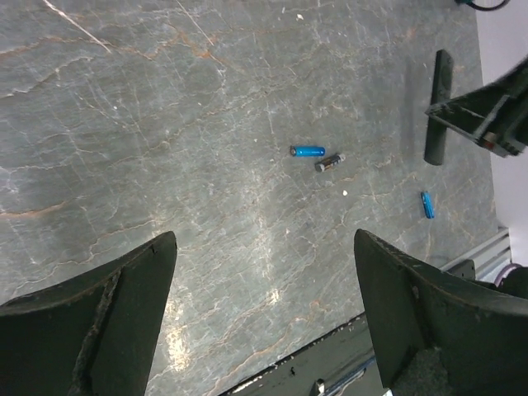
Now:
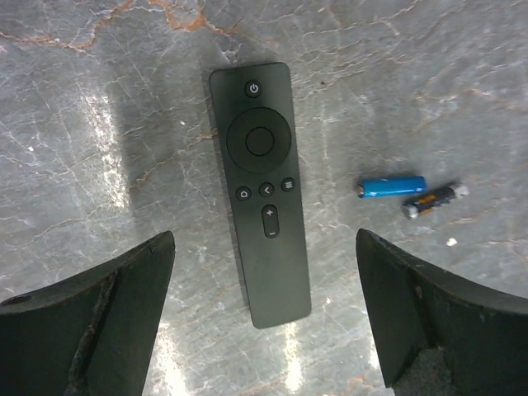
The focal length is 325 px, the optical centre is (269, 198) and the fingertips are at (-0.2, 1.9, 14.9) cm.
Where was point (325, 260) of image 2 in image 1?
[281, 199]
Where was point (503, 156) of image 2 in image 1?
[355, 142]
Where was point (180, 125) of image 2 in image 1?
[198, 105]
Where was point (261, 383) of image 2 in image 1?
[253, 305]
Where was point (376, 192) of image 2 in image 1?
[302, 151]
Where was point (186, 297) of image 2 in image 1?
[202, 222]
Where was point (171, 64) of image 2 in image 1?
[194, 72]
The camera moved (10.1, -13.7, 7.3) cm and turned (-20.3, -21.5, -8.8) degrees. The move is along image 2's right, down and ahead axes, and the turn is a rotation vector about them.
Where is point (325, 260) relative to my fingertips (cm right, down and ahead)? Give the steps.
Same point in image 1: (281, 199)
Lens distortion: small
Without the rotation = (281, 199) rotated by (20.3, 21.5, 8.8) degrees = (427, 85)
Disparity in y = 85 - 260 = -175 px
Pixels from centre = 85 - 198 = -113 px
Depth = (focal length × move down - pixels from centre × move ahead) / disparity = (325 × (-13.7) - (-113) × 7.3) / (-175) = (-4452.5 - (-824.9)) / (-175) = -3627.6 / (-175) = 20.7 cm
Right of the camera = (x - centre x) × depth / focal length = (325 - 269) × 20.7 / 325 = 3.6 cm
Down from the camera = (y - centre y) × depth / focal length = (260 - 198) × 20.7 / 325 = 3.9 cm
From the fingertips = (right, down, depth) - fingertips = (3.6, 3.9, 20.7) - (-0.2, 1.9, 14.9) = (3.8, 2.0, 5.8) cm
Between the fingers? no
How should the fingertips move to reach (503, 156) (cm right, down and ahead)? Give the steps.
Same point in image 1: (355, 142)
Lens distortion: small
Without the rotation = (355, 142) rotated by (20.3, 21.5, 8.8) degrees = (559, 11)
Disparity in y = 11 - 156 = -145 px
Pixels from centre = 11 - 198 = -187 px
Depth = (focal length × move down - pixels from centre × move ahead) / disparity = (325 × (-13.7) - (-187) × 7.3) / (-145) = (-4452.5 - (-1365.1)) / (-145) = -3087.4 / (-145) = 21.3 cm
Right of the camera ≈ 15.6 cm
Down from the camera ≈ -2.8 cm
From the fingertips = (right, down, depth) - fingertips = (15.6, -2.8, 21.3) - (-0.2, 1.9, 14.9) = (15.8, -4.7, 6.4) cm
Between the fingers? no
